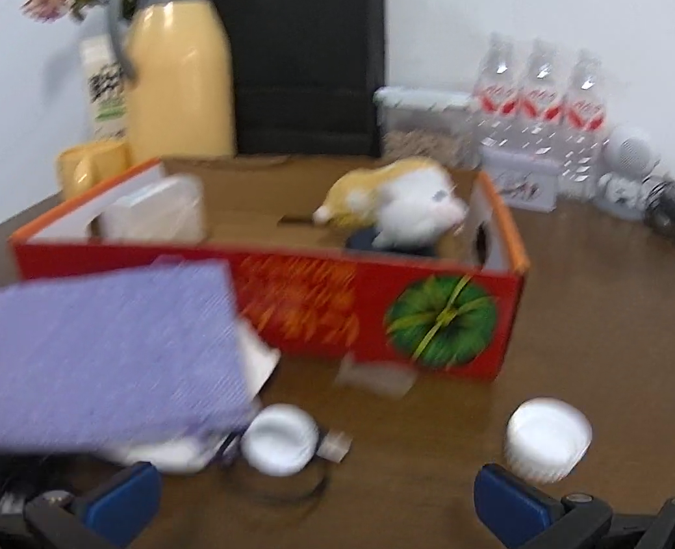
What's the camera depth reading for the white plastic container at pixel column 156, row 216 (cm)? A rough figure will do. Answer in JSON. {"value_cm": 37}
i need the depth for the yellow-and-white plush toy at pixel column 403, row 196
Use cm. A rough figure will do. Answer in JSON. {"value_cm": 32}
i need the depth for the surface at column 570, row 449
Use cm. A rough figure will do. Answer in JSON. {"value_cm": 19}
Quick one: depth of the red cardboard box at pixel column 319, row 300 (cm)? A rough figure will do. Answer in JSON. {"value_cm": 26}
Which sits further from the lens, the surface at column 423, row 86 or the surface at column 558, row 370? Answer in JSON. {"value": "surface at column 423, row 86"}
